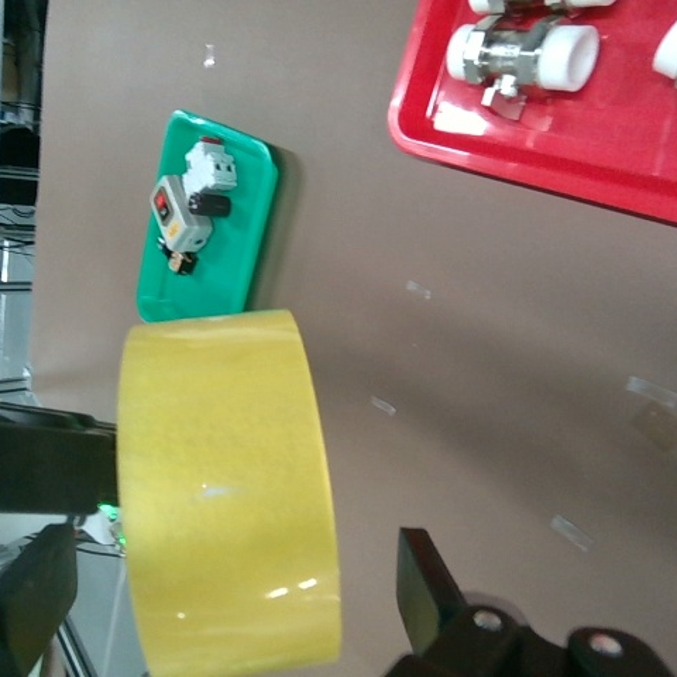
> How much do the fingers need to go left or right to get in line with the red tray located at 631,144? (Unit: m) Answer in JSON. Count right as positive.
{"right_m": 0.260}
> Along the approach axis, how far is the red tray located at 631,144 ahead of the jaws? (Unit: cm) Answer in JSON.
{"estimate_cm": 23.3}
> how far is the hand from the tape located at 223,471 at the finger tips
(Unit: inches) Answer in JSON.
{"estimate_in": 1.7}
